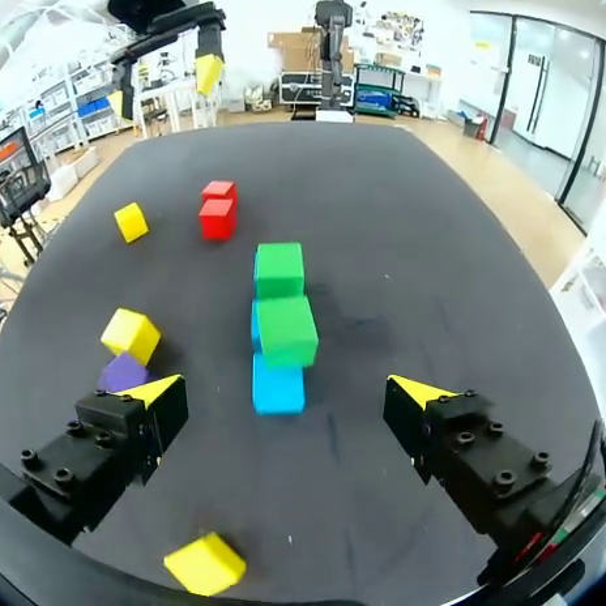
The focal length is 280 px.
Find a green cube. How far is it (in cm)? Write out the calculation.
Pixel: (285, 319)
Edge pixels: (283, 298), (293, 365)
Size in pixels = sqrt((293 - 283)^2 + (365 - 298)^2) = 68 px
Actual size: about 3.8 cm
Distance = focal length * actual size / size in pixels = 280 * 3.8 / 68 = 15.6 cm
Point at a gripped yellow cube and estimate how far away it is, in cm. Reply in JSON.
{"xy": [132, 223], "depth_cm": 27.3}
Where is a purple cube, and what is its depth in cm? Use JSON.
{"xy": [123, 374], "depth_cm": 14.9}
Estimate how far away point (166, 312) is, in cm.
21.9
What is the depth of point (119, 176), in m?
0.404
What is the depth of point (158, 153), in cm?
46.2
